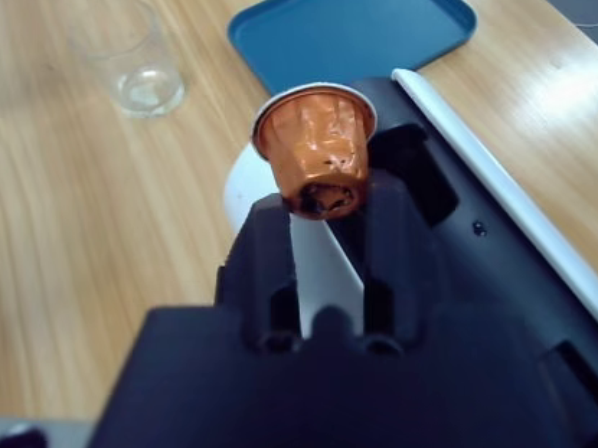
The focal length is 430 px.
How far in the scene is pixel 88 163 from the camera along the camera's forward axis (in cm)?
40.8

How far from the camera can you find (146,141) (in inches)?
16.27

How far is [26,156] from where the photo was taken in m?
0.417

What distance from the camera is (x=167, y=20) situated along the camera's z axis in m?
0.477

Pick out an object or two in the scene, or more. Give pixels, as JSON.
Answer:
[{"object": "coffee capsule", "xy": [314, 147]}]

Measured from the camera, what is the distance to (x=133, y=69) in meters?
0.382

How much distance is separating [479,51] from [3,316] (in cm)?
49.4

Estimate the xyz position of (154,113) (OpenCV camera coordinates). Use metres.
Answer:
(-0.139, -0.108, 0.422)

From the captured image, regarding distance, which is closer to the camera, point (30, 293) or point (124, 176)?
point (30, 293)

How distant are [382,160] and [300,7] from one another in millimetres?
390

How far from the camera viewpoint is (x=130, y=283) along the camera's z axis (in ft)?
1.175

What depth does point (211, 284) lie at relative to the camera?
0.352 m

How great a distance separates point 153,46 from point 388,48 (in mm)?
229

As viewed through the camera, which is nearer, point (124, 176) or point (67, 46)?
point (124, 176)

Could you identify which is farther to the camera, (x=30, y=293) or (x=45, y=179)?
(x=45, y=179)

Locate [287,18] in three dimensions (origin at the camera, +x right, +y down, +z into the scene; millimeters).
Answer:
(-13, -226, 464)

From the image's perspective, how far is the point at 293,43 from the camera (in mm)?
447

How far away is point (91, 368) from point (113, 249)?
9.4 centimetres
